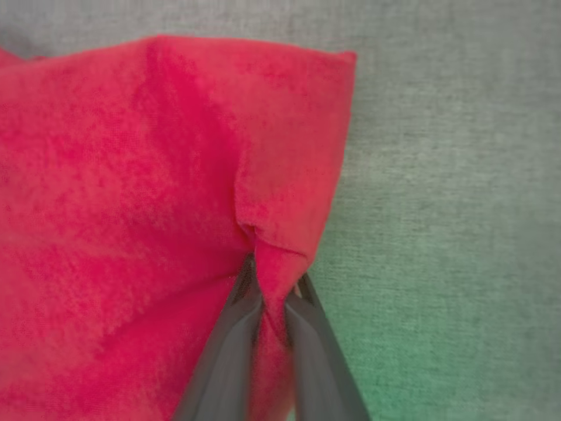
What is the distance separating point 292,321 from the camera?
0.227 ft

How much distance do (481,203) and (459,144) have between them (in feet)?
0.07

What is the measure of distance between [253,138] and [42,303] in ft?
0.32

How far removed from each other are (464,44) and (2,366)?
20.6 centimetres

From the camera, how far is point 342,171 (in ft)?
0.33

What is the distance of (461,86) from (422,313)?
7.8 centimetres

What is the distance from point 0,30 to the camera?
0.374ft

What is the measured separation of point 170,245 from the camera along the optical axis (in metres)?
0.10

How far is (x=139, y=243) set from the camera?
9.7cm

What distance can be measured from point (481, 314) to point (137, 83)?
13.8 centimetres

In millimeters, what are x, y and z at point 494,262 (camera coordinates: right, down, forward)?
(71, 17, 96)

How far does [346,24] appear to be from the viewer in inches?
4.02

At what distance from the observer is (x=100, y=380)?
9.5 centimetres

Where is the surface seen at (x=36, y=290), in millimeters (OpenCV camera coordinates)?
(-89, 29, 99)

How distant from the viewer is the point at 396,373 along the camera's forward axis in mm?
99

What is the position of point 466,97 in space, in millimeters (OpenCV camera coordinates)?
(63, -38, 98)

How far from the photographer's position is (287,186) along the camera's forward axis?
3.29 inches

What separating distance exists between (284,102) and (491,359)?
0.355 feet
